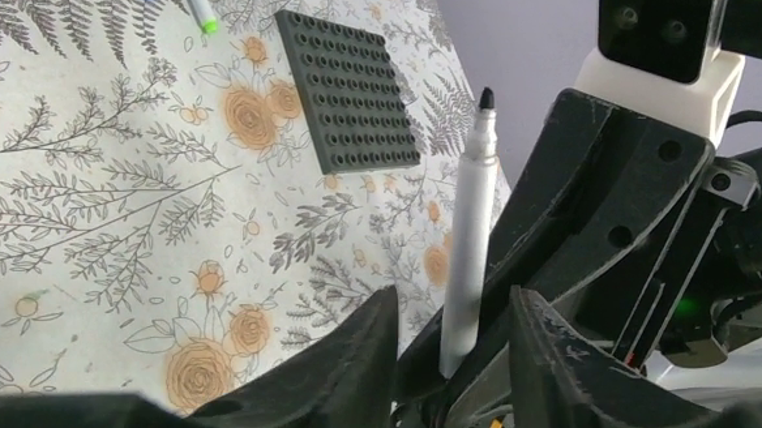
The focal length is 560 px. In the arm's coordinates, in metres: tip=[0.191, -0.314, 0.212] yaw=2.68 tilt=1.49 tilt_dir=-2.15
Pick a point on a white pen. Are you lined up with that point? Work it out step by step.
White pen: at (461, 307)
Where the gripper would land if lowered straight down: (457, 302)
Error right in the image: about 0.004 m
Error up in the image: about 0.000 m
Image right, in the arm's axes = (cos(yaw), sin(yaw)) = (cos(2.68), sin(2.68)) = (-0.895, 0.445)
Image up, in the arm's axes = (-sin(yaw), cos(yaw)) = (-0.445, -0.895)
Move = error right * image right + error up * image up = 0.004 * (-0.895, 0.445) + 0.000 * (-0.445, -0.895) = (-0.004, 0.002) m
Goal = tip + move = (0.191, -0.314) + (-0.004, 0.002) = (0.187, -0.312) m
Length of the move = sqrt((-0.004)^2 + 0.002^2) = 0.004 m
Lined up (within 0.02 m)? 0.004 < 0.02, so yes
